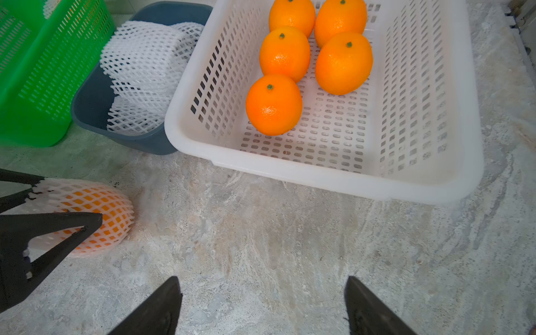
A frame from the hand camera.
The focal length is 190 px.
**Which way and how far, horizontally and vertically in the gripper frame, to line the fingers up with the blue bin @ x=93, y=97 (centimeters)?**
25.4 cm to the left; 6.2 cm up

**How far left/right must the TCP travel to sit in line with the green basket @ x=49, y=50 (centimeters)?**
32.7 cm to the left

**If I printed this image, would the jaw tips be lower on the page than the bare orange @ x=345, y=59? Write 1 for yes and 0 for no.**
1

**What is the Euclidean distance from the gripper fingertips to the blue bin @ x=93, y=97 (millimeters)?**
~357 mm

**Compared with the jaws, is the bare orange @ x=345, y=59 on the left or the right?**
right

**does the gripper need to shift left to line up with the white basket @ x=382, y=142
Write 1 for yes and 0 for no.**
0

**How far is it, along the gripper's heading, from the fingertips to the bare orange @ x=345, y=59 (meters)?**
~0.221 m

